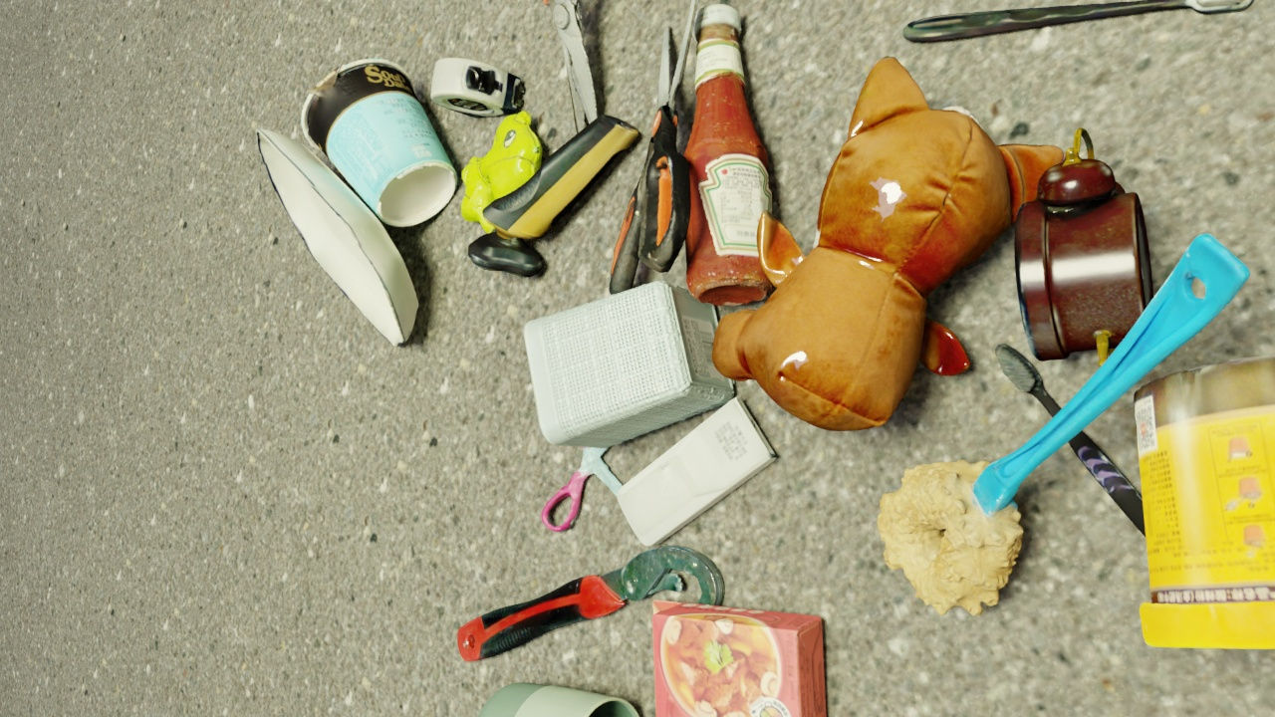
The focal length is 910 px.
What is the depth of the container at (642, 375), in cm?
62.6
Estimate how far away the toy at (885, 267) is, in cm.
51.7
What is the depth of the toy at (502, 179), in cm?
76.9
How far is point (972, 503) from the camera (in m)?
0.420
